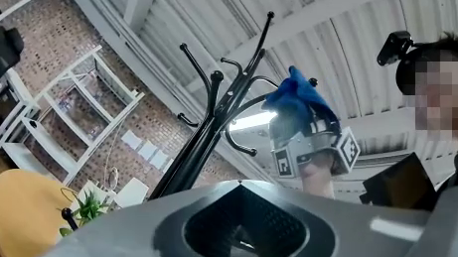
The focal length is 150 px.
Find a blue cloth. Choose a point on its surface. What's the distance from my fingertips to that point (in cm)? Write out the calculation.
Where the fingertips would meet: at (247, 176), depth ≈ 11.0 cm
Blue cloth: at (295, 100), depth ≈ 26.6 cm
Forward = object depth − fingertip depth = 26.6 − 11.0 = 15.6 cm
Right of the fingertips ≈ 9.9 cm
Down from the fingertips ≈ -6.6 cm
Distance = √(forward² + right² + down²) = √(15.6² + 9.9² + (-6.6)²) = 19.6 cm
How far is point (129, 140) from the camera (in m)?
2.24
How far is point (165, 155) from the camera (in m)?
2.64
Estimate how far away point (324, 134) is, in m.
0.24
